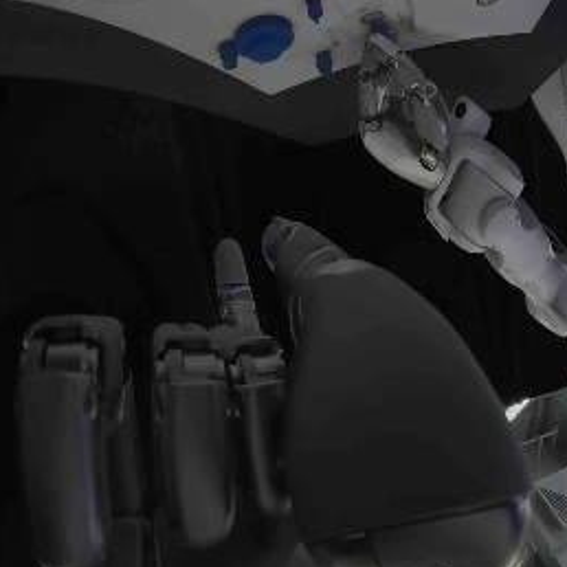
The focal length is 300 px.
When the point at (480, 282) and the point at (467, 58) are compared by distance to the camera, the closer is the point at (467, 58).
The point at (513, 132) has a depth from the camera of 111.5 centimeters.
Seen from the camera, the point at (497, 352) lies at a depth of 114.1 centimeters.
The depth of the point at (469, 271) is 104.2 centimeters.
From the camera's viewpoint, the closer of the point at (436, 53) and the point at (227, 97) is the point at (436, 53).
